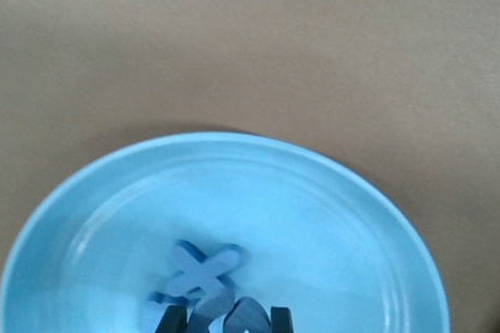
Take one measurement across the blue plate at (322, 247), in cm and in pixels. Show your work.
Physical size ≈ 18.2 cm
Opposite edges: (1, 285), (441, 285)
Size in pixels = 441 - 1 = 440 px
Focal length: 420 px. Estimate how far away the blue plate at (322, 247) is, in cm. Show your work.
Distance from the camera = focal length · physical size / size in pixels = 420 · 18.2 / 440 = 17.4 cm
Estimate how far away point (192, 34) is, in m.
0.171
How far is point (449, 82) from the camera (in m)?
0.173
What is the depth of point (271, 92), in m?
0.176
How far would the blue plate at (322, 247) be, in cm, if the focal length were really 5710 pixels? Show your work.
Distance from the camera = focal length · physical size / size in pixels = 5710 · 18.2 / 440 = 236.2 cm
